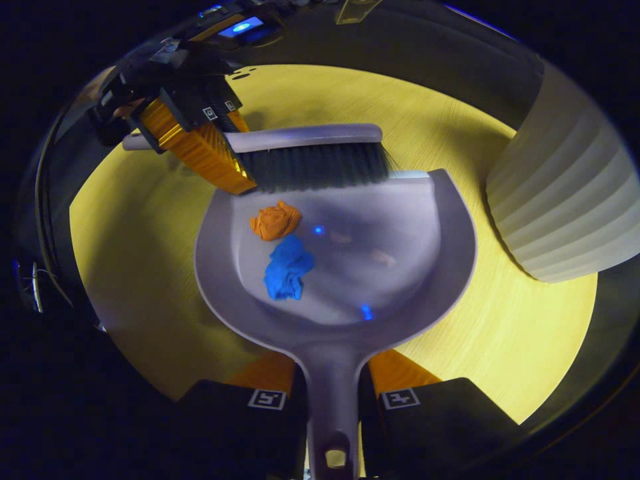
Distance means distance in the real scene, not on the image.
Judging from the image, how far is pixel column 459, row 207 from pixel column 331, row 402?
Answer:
166 mm
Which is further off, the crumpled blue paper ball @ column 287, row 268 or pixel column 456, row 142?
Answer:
pixel column 456, row 142
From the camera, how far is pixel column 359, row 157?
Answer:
167 mm
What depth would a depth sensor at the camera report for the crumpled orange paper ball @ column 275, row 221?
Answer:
173 mm
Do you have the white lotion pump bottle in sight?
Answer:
no
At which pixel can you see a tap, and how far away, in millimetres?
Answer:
I don't see the tap anywhere in the frame.
